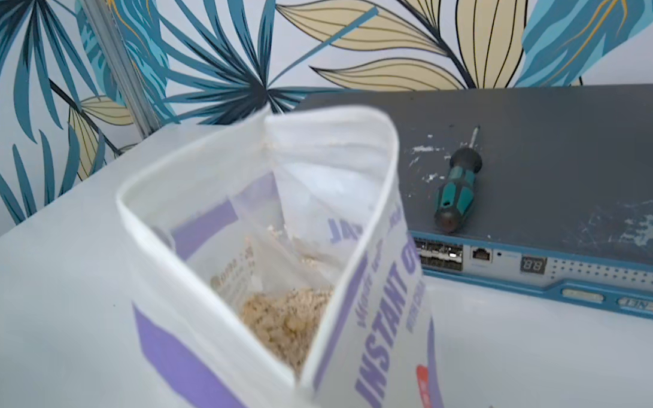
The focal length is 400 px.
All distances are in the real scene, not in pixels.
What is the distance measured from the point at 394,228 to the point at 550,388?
0.721ft

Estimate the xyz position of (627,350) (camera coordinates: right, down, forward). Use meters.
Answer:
(0.198, 0.092, 0.273)

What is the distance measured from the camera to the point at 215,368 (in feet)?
0.250

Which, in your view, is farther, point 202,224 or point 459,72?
point 459,72

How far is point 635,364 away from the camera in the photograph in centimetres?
26.4

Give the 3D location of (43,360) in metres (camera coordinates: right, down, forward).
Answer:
(-0.266, 0.137, 0.350)

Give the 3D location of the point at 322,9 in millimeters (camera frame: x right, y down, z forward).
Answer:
(-8, -252, 600)

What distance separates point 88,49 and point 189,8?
0.230 metres

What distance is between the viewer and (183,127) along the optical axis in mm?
789

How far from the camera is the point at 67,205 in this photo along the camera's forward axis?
0.613m

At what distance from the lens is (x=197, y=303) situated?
76mm

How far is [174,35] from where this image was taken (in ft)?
2.386

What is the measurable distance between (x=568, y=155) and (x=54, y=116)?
0.778 metres

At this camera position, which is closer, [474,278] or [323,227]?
[323,227]

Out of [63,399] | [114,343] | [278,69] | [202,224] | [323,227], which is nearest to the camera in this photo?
[202,224]

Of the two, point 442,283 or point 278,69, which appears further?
point 278,69

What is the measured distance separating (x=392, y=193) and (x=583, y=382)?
0.770 feet

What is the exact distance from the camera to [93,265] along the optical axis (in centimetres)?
46.4

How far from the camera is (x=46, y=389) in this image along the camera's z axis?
32.3 centimetres

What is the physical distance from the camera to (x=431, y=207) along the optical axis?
14.22 inches

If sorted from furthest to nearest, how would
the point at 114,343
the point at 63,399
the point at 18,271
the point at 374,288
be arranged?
1. the point at 18,271
2. the point at 114,343
3. the point at 63,399
4. the point at 374,288

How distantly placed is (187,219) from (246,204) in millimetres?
27

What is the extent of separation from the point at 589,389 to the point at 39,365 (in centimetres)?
44.4
